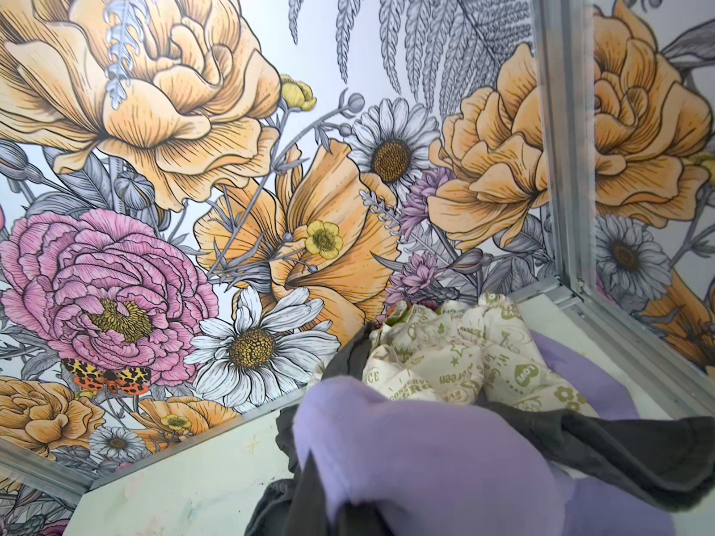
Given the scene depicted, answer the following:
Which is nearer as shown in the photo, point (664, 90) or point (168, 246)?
point (664, 90)

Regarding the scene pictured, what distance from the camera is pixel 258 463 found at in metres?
0.513

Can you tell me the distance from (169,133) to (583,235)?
0.601m

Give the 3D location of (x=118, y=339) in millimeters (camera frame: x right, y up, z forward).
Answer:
(-435, -122, 501)

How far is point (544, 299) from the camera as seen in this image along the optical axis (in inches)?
20.46

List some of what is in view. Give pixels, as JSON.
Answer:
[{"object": "cloth", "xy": [421, 455]}]

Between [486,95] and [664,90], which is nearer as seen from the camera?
[664,90]

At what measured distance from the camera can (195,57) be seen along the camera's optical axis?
0.336 metres

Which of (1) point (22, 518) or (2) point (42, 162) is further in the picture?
(1) point (22, 518)

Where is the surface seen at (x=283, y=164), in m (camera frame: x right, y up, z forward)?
(-0.103, 0.130, 0.405)

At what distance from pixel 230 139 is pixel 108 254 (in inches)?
10.19

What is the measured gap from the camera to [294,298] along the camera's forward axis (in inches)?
20.13

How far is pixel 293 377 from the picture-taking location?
60.8cm

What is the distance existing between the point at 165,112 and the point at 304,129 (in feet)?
0.556

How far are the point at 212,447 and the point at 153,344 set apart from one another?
24.4cm

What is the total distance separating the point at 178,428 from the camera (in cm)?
64.2

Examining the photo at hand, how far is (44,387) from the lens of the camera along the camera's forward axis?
53.0 cm

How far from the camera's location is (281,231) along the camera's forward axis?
450 millimetres
